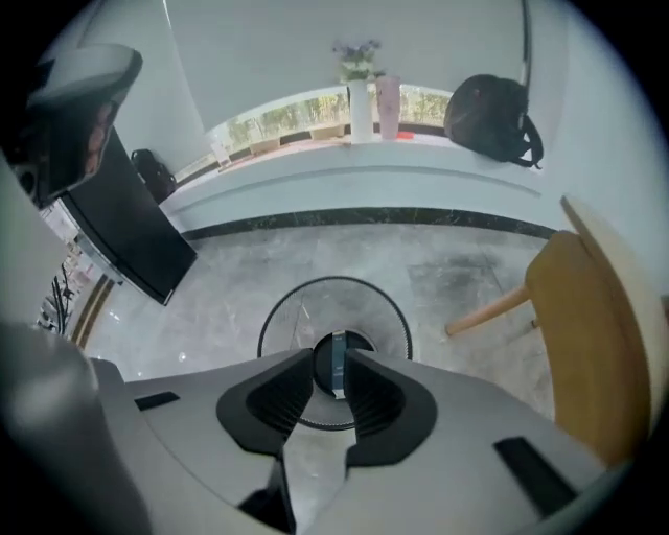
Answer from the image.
the spot at [200, 268] depth from viewpoint = 796 millimeters
the spot at [260, 212] depth from viewpoint = 794 millimeters
the spot at [359, 263] depth from viewpoint = 640 millimeters
